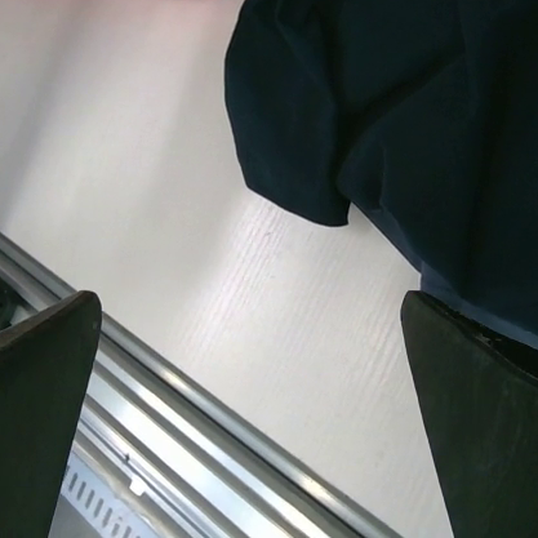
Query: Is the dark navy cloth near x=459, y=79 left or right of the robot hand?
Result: right
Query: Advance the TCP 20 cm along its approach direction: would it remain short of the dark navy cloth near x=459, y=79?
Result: no
